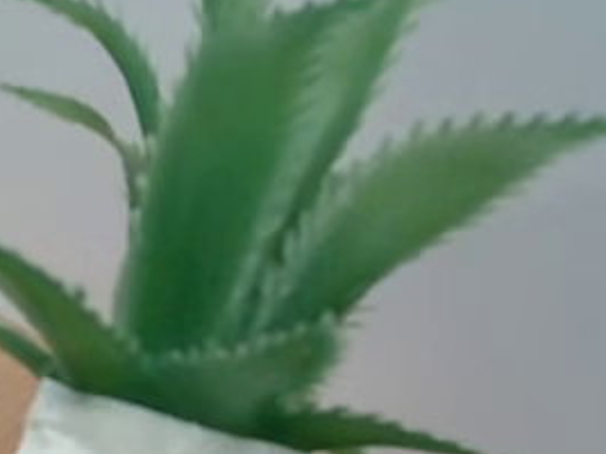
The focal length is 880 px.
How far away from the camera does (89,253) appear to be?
0.47 meters

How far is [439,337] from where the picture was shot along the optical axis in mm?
365

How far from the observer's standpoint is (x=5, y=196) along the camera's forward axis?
481mm

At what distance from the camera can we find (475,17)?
0.968 ft

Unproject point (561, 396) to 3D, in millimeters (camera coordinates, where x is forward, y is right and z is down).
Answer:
(346, 99, 66)

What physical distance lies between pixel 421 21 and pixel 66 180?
0.21 m

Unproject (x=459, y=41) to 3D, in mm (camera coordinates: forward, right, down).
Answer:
(302, 49, -59)

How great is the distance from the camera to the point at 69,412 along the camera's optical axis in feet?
0.31

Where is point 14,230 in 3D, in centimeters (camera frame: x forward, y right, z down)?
(49.3, -16.5, 0.2)

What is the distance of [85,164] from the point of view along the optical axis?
432 mm

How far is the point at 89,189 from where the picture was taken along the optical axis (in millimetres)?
440

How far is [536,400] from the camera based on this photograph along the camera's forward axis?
1.158 ft

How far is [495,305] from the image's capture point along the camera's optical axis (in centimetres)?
34.3
